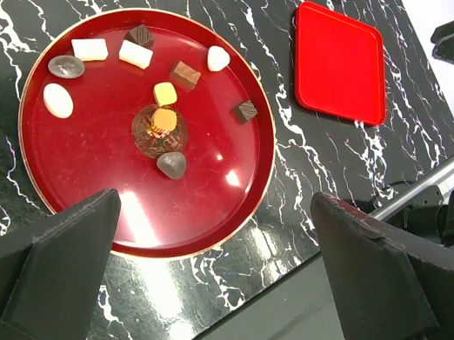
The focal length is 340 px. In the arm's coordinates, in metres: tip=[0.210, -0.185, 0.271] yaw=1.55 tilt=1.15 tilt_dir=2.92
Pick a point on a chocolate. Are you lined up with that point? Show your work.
Chocolate: pixel (182, 74)
Spot straight below the gripper: (120, 222)
Error right in the picture ≈ 0.058 m
Error up in the picture ≈ 0.185 m
Picture right, in the arm's axes = (cos(yaw), sin(yaw)) = (cos(1.55), sin(1.55)) = (0.021, 1.000)
Picture up, in the arm's axes = (-sin(yaw), cos(yaw)) = (-1.000, 0.021)
Move = error right × picture right + error up × picture up = 0.058 × (0.021, 1.000) + 0.185 × (-1.000, 0.021) = (-0.184, 0.062) m
New position = tip + move = (0.210, -0.185) + (-0.184, 0.062) = (0.026, -0.123) m
Length of the move = √((-0.184)² + 0.062²) = 0.194 m
Lined up (within 0.02 m)? 0.194 ≥ 0.02, so no
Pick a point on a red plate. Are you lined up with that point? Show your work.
Red plate: pixel (85, 153)
Spot straight below the gripper: (120, 222)
Error right in the picture ≈ -0.045 m
Error up in the picture ≈ 0.075 m
Picture right, in the arm's axes = (cos(yaw), sin(yaw)) = (cos(1.55), sin(1.55)) = (0.021, 1.000)
Picture up, in the arm's axes = (-sin(yaw), cos(yaw)) = (-1.000, 0.021)
Move = error right × picture right + error up × picture up = -0.045 × (0.021, 1.000) + 0.075 × (-1.000, 0.021) = (-0.076, -0.043) m
New position = tip + move = (0.210, -0.185) + (-0.076, -0.043) = (0.134, -0.228) m
Length of the move = √((-0.076)² + (-0.043)²) = 0.087 m
Lined up (within 0.02 m)? 0.087 ≥ 0.02, so no
